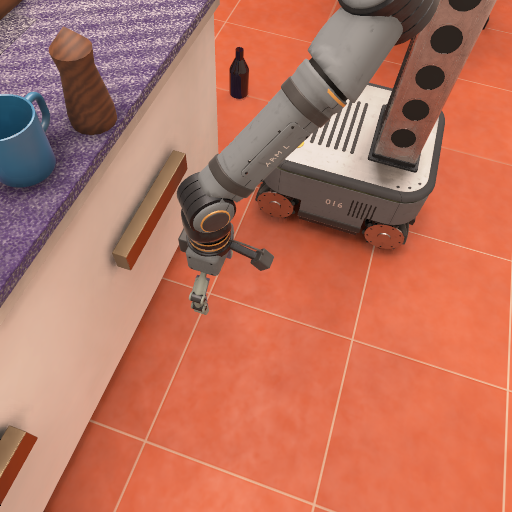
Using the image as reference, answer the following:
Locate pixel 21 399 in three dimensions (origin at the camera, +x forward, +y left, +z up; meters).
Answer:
(0.697, 0.361, -0.221)

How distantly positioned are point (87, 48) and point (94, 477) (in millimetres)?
865

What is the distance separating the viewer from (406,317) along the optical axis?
1226 mm

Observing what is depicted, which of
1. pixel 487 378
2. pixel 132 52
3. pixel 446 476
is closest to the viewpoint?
pixel 132 52

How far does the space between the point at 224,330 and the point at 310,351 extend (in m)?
0.229

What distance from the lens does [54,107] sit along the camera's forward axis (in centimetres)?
70.5

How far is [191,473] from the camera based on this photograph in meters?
1.003

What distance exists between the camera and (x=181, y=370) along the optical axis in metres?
1.122

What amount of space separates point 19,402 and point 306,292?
760mm

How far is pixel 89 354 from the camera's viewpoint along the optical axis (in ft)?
2.918

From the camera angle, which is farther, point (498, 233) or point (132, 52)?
point (498, 233)

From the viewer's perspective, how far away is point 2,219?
0.592m

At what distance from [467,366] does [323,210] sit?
1.809ft

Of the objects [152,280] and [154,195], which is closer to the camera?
[154,195]

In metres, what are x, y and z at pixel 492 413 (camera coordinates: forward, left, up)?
(1.103, -0.577, -0.384)

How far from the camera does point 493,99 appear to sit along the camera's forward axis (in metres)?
1.715

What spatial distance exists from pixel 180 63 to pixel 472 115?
1226mm

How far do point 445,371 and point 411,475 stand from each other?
0.898 ft

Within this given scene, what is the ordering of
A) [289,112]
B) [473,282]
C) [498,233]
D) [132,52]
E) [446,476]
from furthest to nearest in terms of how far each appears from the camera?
[498,233] → [473,282] → [446,476] → [132,52] → [289,112]

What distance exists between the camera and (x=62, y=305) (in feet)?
2.402

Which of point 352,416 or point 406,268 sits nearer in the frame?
point 352,416

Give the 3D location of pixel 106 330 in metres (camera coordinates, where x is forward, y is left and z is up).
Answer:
(0.935, 0.309, -0.154)

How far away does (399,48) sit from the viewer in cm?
185.4
